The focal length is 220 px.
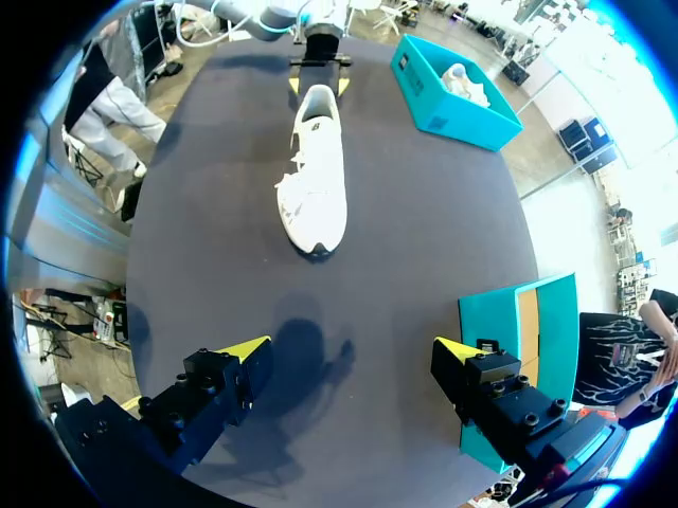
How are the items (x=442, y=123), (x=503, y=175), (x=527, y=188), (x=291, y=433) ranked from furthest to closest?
1. (x=527, y=188)
2. (x=503, y=175)
3. (x=442, y=123)
4. (x=291, y=433)

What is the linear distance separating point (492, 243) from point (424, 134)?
31.1 centimetres

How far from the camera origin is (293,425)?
0.925 ft

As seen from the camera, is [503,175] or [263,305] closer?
[263,305]

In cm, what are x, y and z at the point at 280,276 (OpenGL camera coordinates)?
(-11.4, -2.5, -33.2)

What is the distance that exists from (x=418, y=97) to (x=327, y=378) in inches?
25.03

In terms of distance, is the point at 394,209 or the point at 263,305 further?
the point at 394,209

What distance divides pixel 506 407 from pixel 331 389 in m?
0.322

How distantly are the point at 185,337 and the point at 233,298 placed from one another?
114mm

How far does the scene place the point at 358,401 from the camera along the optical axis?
12.40 inches

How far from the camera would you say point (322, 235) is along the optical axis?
12.10 inches

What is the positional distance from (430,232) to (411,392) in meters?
0.300

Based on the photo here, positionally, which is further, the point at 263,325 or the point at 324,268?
the point at 324,268

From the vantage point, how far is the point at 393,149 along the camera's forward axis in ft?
1.432

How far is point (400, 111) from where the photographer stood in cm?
47.6

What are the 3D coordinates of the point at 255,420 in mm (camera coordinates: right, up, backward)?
(-160, -263, -269)

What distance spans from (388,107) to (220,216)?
468mm

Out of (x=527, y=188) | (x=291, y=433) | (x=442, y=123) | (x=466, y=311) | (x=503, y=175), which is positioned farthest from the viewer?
(x=527, y=188)

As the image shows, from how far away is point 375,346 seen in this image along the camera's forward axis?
13.44 inches

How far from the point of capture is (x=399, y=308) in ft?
1.194

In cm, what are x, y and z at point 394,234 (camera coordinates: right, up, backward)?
(7.2, 4.6, -39.1)

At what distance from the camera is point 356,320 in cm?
34.4

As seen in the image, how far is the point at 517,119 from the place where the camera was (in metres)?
0.412
